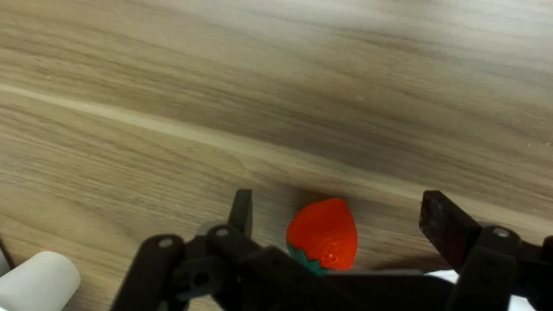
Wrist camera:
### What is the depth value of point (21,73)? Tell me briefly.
Depth: 8.3 in.

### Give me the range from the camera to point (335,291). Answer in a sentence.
Its depth is about 3.1 in.

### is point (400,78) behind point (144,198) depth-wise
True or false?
False.

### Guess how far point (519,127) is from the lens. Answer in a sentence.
I'd say 7.3 in.

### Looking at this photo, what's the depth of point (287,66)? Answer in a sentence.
I'd estimate 7.5 in.

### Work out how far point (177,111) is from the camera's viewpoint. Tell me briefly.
Roughly 8.2 in from the viewpoint.

